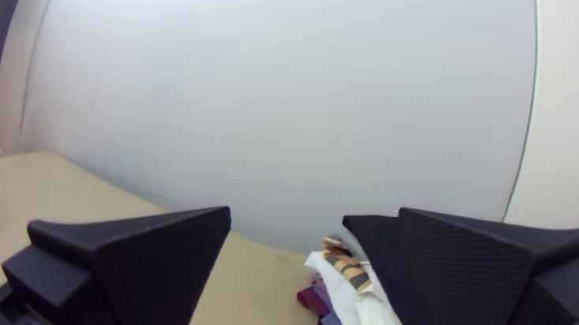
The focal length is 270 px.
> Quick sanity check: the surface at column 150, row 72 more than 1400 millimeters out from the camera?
no
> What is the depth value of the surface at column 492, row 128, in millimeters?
Estimated at 568 millimeters.
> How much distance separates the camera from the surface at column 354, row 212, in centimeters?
Looks like 63.4 centimeters.
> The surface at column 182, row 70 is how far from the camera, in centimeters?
Maybe 63.4 centimeters.
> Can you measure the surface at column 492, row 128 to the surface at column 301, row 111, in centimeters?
I get 51.1 centimeters.
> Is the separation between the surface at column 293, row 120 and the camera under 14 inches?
no
